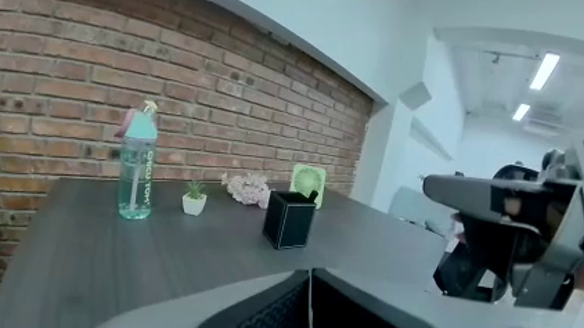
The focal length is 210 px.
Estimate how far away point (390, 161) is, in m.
1.648
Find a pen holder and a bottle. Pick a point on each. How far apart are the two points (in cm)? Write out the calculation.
Pen holder: at (291, 211), depth: about 46.9 cm
Bottle: at (140, 134), depth: about 37.8 cm
Difference across the image: about 36.9 cm
Depth difference = 46.9 - 37.8 = 9.1 cm
Straight-line distance = sqrt(difference across the image^2 + depth difference^2) = sqrt(36.9^2 + 9.1^2) = 38.0 cm
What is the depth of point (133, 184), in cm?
38.8
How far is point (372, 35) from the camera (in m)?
1.158
